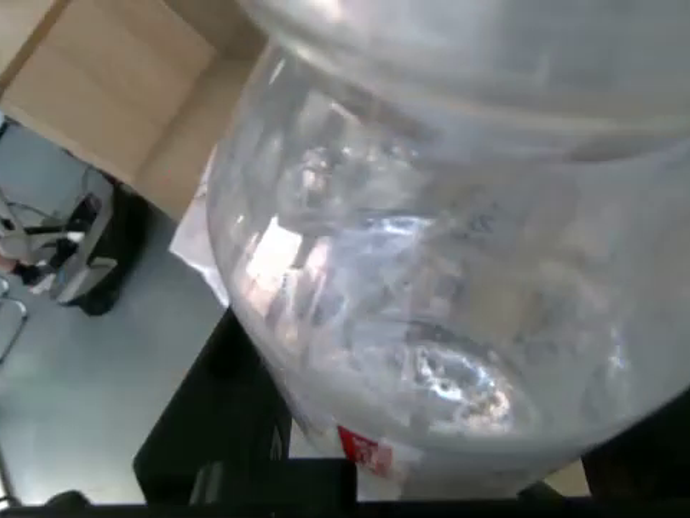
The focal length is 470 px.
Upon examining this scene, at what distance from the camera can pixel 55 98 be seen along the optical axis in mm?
882

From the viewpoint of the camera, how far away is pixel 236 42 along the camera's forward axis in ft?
3.259

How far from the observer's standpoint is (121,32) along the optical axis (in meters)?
0.897

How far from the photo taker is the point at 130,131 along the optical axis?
0.963 meters

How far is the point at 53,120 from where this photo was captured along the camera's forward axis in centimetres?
89.5

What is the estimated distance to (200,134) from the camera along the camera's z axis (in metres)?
0.937

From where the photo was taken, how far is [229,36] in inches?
38.59

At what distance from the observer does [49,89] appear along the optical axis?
873 mm

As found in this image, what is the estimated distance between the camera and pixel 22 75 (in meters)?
0.843
